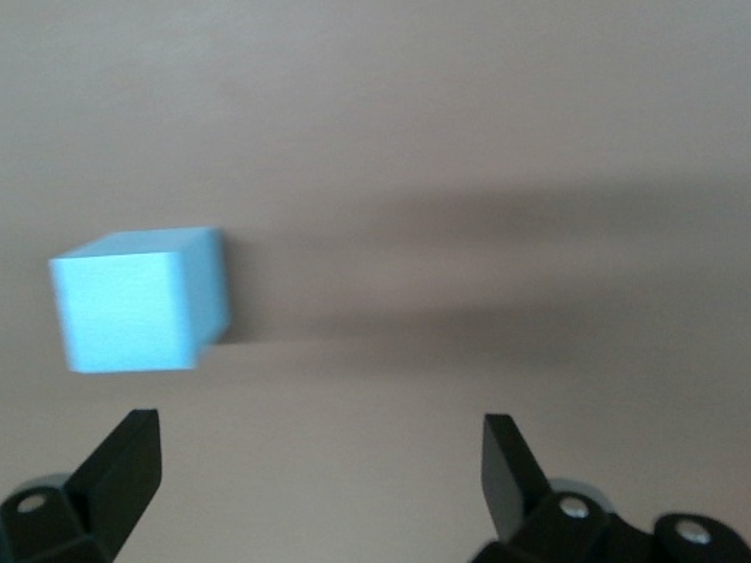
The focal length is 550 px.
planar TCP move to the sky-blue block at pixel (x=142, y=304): Left by 3.7 inches, up by 0.4 inches
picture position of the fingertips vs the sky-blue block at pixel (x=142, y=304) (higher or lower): Lower
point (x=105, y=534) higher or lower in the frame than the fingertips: Lower
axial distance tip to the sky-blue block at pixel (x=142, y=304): 3.9 inches
